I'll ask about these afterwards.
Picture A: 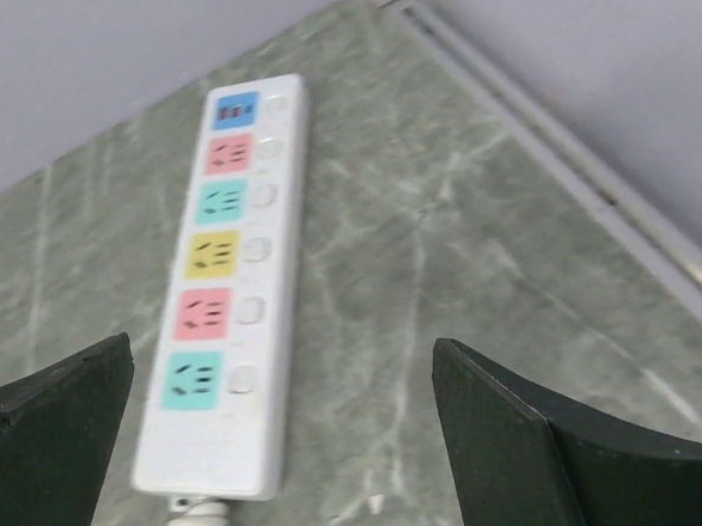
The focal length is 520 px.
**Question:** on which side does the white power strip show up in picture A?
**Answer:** left

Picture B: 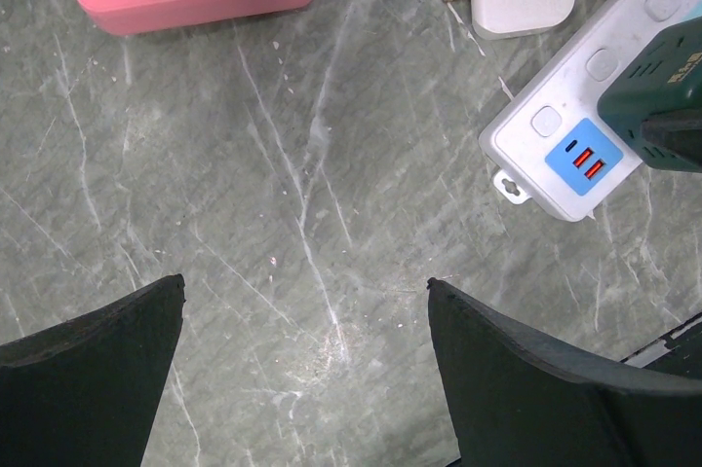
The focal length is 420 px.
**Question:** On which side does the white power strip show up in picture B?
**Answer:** right

